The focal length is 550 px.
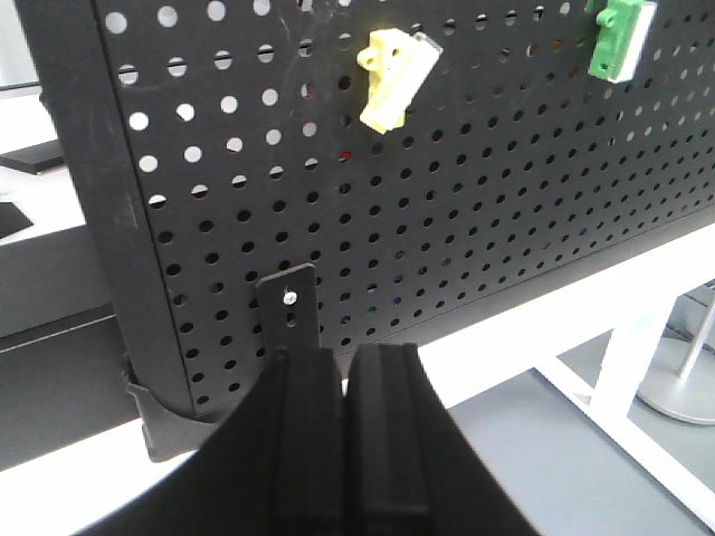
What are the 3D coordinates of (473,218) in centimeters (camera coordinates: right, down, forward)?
(6.9, -1.4, 29.7)

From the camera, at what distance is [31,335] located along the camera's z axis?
0.248 m

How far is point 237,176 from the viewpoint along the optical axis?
223 mm

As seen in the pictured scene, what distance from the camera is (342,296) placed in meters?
0.286

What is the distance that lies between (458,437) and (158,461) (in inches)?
9.32

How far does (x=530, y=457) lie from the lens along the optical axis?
123.4 centimetres

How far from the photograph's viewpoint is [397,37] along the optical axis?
8.41 inches

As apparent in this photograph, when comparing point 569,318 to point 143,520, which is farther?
point 569,318

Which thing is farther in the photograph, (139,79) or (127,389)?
(127,389)

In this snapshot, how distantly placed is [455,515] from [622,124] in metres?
0.307

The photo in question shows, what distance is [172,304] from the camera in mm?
232

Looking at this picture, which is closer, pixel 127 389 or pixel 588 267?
pixel 127 389

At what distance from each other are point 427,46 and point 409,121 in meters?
0.039

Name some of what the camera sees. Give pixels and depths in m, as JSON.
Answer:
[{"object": "black pegboard", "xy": [503, 202], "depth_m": 0.302}, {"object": "white-and-green toggle", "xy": [620, 36], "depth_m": 0.258}, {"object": "small dark bracket", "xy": [289, 305], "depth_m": 0.263}]

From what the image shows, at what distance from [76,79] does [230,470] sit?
0.149m

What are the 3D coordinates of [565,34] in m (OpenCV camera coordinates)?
(0.105, -0.100, 0.263)

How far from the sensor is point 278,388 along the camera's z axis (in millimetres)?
92

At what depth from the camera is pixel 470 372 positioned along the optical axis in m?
0.336
